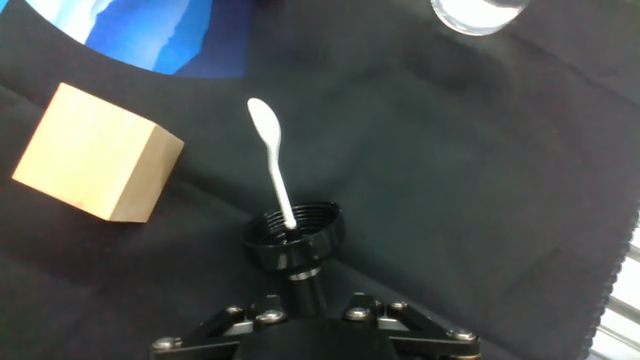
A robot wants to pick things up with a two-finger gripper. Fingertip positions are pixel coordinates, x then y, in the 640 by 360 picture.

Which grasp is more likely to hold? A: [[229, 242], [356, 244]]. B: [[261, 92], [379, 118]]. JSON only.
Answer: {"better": "A", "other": "slips"}

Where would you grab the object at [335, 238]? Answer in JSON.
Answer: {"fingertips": [[253, 189], [358, 197]]}

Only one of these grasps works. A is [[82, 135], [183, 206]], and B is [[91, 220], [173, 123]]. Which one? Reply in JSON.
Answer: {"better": "B", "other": "finger_hits_object"}

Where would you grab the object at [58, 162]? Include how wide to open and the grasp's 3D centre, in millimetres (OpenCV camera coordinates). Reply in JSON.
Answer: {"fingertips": [[81, 228], [143, 97]], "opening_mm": 89, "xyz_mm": [-131, -9, 283]}

